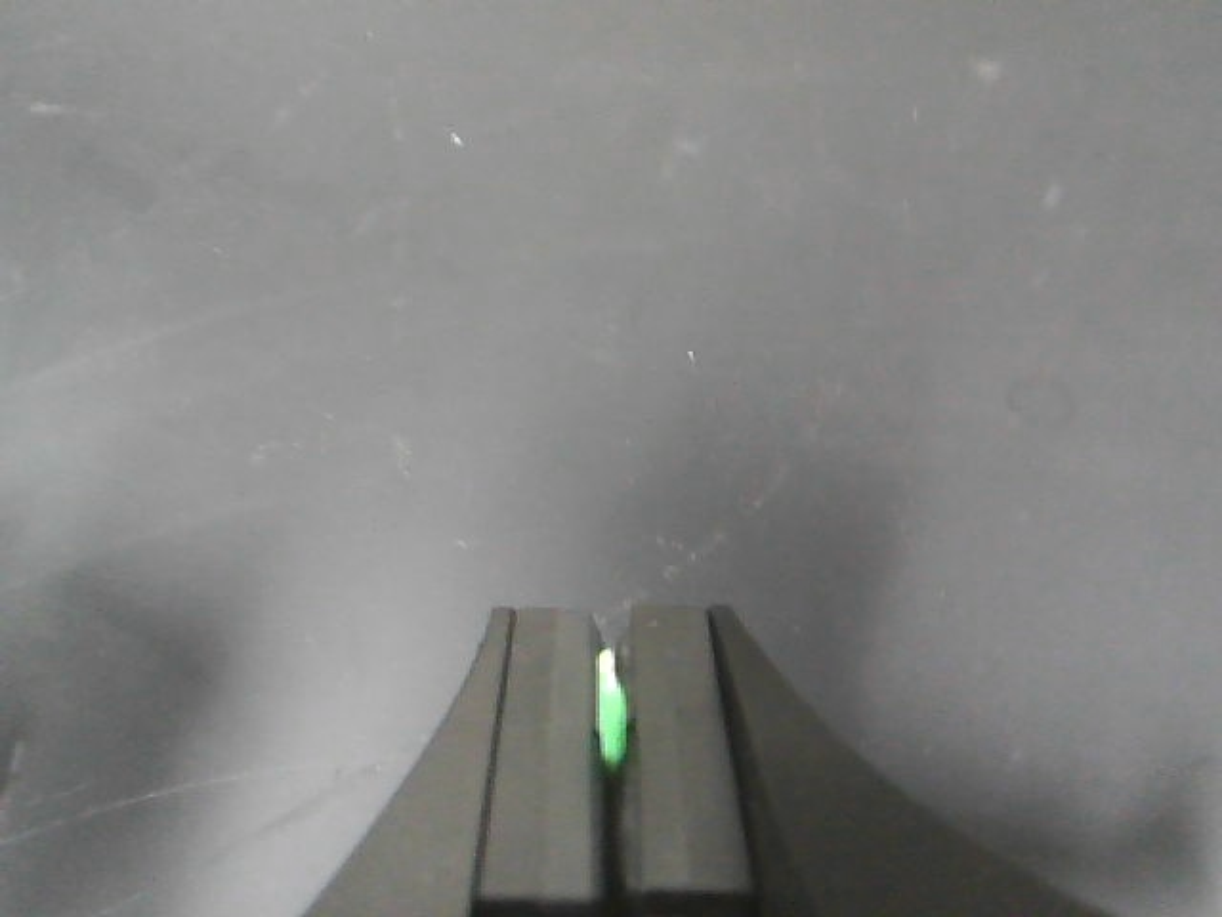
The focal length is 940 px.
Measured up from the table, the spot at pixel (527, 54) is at 0.0 cm.
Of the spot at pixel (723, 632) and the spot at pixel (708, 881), the spot at pixel (723, 632) is lower.
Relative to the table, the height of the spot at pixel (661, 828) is 10.5 cm.
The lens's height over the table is 19.2 cm.
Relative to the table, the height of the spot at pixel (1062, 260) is 0.0 cm.
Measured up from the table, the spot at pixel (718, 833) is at 10.5 cm.
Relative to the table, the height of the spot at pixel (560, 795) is 10.8 cm.
